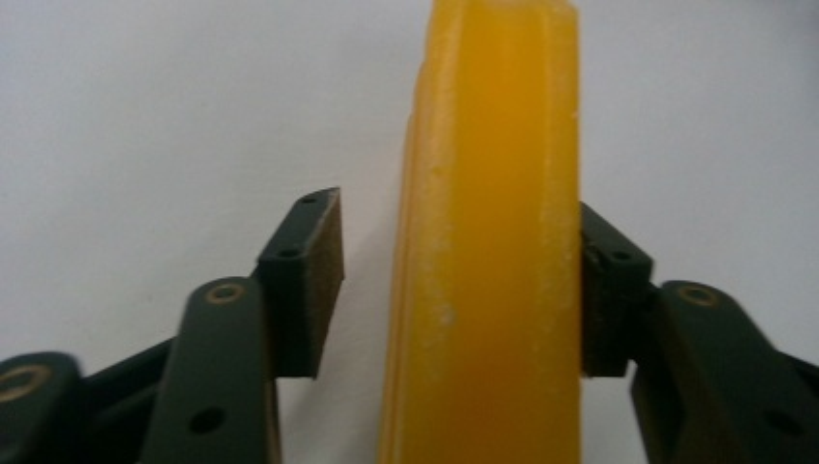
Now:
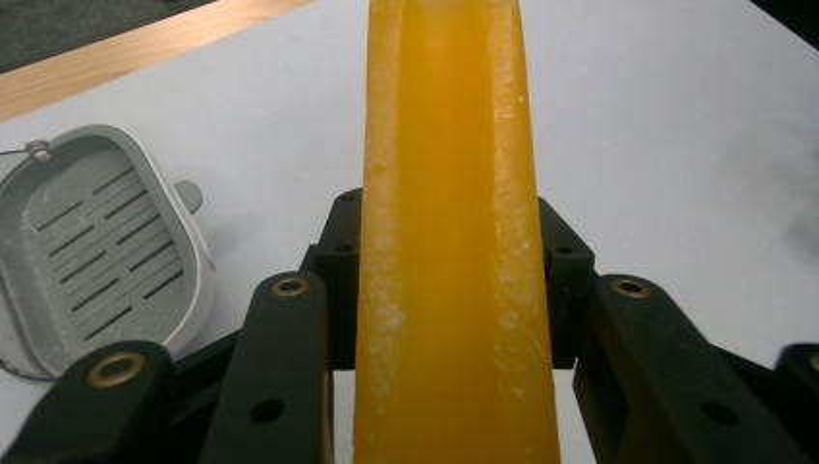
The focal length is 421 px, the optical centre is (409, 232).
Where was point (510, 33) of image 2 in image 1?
moved
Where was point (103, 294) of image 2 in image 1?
out of view
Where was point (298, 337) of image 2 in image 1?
on the gripper
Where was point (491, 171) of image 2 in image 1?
moved
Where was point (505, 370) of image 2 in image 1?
moved
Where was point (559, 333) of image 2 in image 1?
on the gripper
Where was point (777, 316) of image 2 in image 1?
[679, 98]
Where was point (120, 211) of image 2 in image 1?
out of view
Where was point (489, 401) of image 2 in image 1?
moved
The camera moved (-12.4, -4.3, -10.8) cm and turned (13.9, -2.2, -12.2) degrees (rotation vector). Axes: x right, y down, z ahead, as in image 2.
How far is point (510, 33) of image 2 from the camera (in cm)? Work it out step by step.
Match in image 1: it moved, so can't triangulate
Depth ≈ 8.8 cm
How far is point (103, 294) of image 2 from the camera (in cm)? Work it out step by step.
Match in image 1: out of view, so can't triangulate
Depth ≈ 19.7 cm
